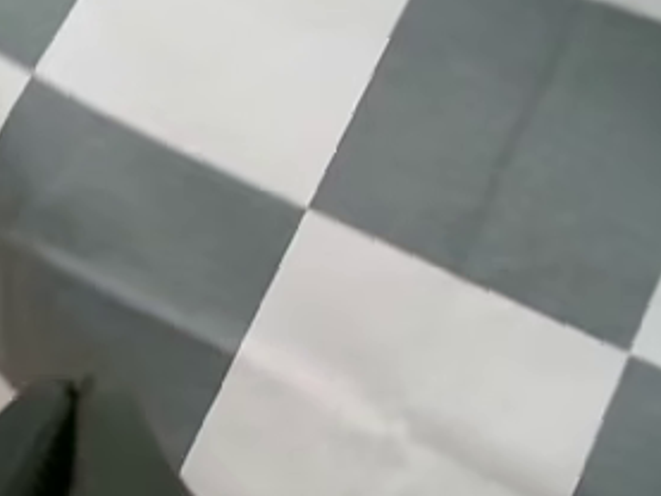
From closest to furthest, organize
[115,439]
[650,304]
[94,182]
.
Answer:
1. [115,439]
2. [650,304]
3. [94,182]

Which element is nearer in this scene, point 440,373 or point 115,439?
point 115,439

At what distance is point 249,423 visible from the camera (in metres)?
0.42

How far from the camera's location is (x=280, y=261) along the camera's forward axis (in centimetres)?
41.0

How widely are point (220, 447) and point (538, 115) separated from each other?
19.8 centimetres

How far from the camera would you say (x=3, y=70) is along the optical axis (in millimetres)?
442

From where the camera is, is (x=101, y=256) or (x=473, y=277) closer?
(x=473, y=277)

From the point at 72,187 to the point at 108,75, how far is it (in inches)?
2.25

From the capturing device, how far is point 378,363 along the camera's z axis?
1.324 ft

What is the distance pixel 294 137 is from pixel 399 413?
126 millimetres

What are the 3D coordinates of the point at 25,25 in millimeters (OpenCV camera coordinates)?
(-148, -108, 426)

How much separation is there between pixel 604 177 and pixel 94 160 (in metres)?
0.23

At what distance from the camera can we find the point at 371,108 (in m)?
0.40

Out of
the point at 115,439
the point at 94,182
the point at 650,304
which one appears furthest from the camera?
the point at 94,182

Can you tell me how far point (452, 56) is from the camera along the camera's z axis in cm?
39.8

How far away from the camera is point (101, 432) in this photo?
3.88 inches

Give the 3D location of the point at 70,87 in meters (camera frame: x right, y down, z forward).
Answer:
(-0.123, -0.076, 0.424)

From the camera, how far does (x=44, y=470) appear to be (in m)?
0.09

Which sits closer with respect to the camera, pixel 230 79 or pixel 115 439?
pixel 115 439

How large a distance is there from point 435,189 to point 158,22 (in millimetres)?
147

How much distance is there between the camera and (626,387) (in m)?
0.39

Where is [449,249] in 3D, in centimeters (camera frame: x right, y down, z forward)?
(4.8, 0.0, 39.8)

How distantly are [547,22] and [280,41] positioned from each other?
0.11 metres
